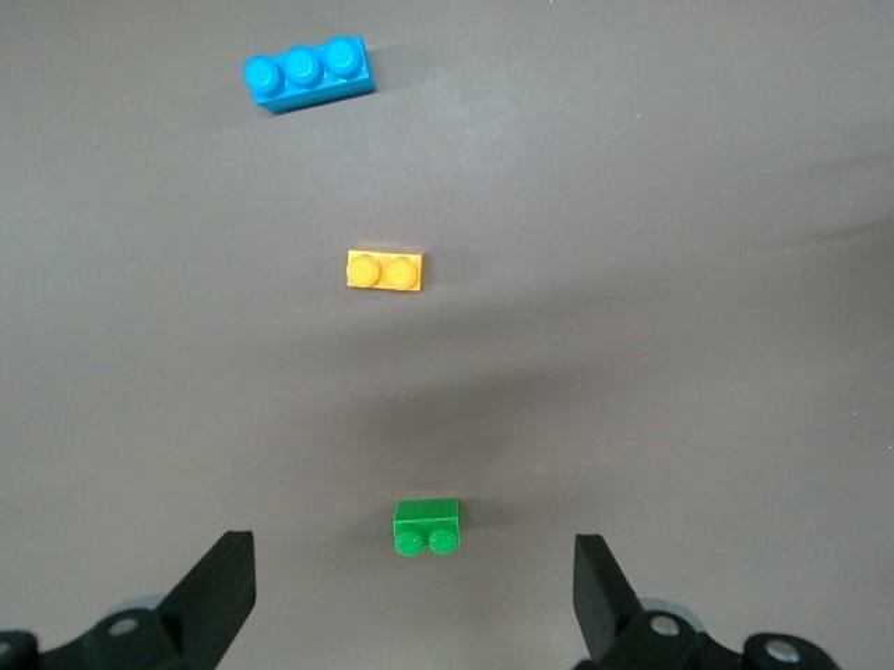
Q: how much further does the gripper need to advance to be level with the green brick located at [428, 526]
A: 13.3 inches
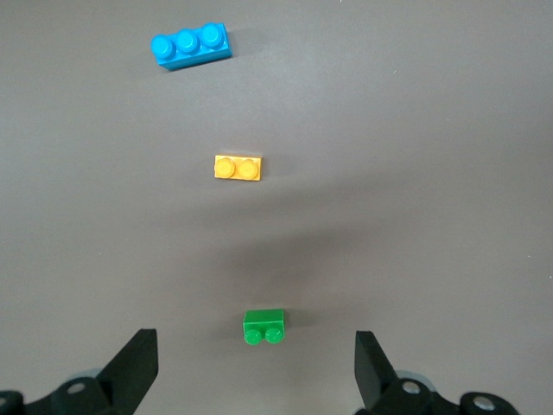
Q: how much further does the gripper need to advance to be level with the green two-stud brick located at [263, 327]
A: 13.3 inches
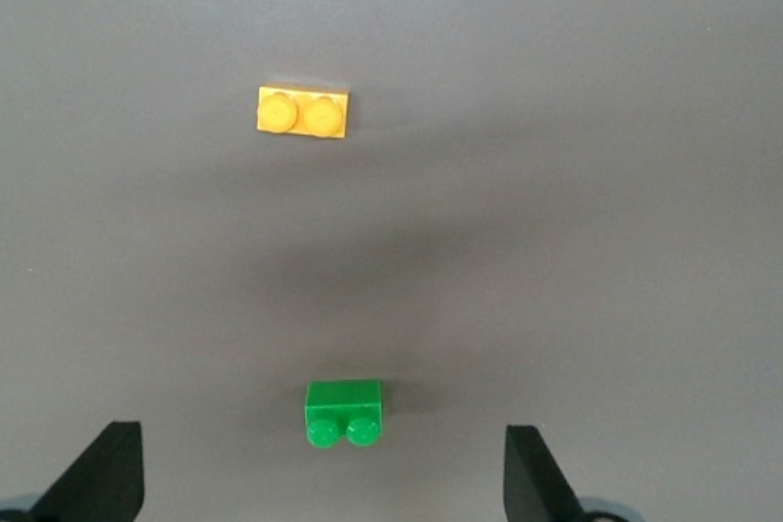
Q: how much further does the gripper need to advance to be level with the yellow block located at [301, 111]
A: 11.1 inches
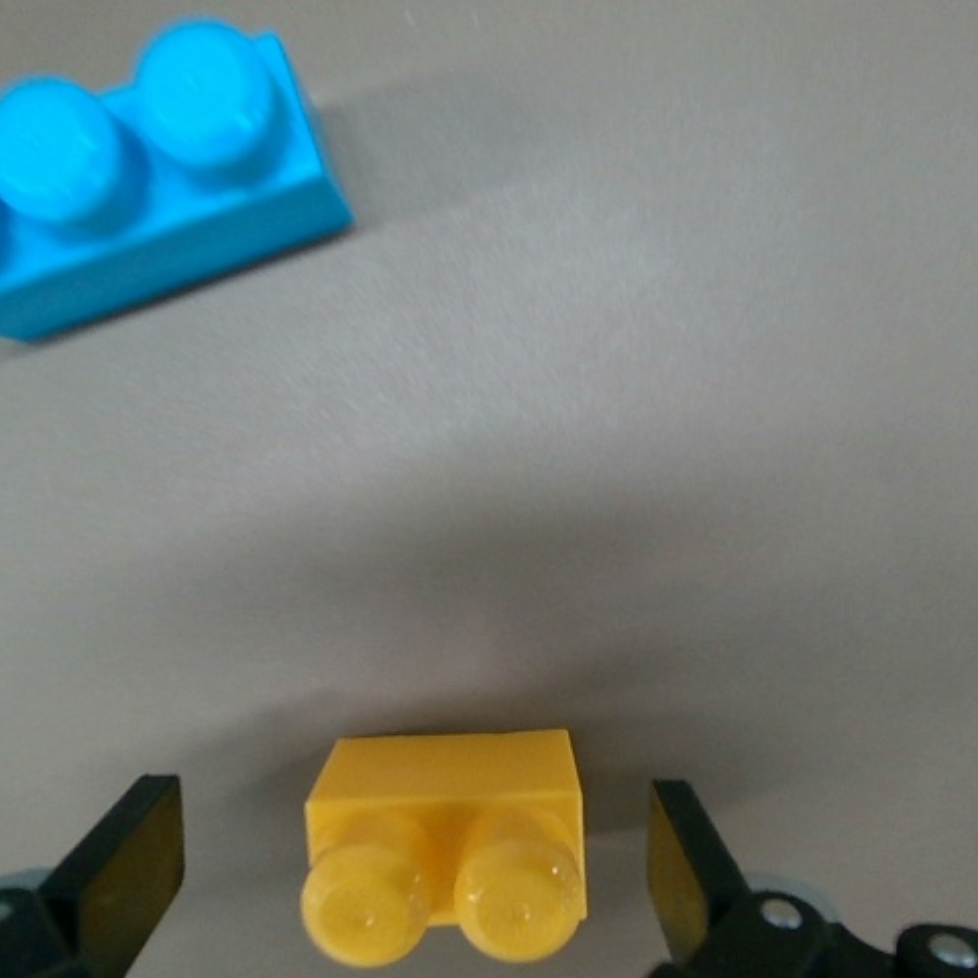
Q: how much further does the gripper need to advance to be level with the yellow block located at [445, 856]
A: 0.5 inches
